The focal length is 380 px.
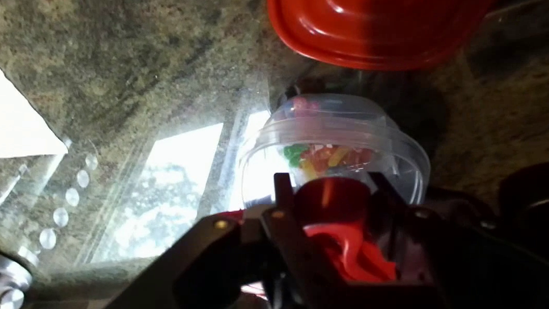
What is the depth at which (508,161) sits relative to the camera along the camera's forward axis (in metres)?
0.401

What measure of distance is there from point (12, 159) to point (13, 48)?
209 millimetres

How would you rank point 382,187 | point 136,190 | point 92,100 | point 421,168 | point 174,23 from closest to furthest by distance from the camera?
point 382,187 < point 421,168 < point 174,23 < point 92,100 < point 136,190

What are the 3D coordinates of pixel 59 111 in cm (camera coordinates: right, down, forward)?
(-24.8, -5.0, 42.8)

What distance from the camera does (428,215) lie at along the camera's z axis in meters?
0.130

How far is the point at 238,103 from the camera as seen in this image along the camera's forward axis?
38.6cm

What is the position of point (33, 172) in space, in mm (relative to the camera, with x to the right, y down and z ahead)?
(-344, 26, 529)

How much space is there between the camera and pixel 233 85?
1.213ft

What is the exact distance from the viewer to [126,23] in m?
0.333

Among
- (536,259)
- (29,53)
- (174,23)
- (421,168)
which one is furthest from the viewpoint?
(29,53)

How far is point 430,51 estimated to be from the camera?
0.307 metres

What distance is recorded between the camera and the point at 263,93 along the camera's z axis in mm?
373

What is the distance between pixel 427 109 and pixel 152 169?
0.331 metres

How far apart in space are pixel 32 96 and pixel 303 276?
43.7cm

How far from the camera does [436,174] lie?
16.89 inches

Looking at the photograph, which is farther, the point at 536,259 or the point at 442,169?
the point at 442,169

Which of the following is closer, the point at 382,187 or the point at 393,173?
the point at 382,187

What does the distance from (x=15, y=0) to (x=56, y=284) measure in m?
0.760

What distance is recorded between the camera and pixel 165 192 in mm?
525

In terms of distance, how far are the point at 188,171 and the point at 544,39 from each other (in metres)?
0.380

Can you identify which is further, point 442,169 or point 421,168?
point 442,169

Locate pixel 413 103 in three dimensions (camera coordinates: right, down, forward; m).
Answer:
(0.129, -0.047, 0.360)
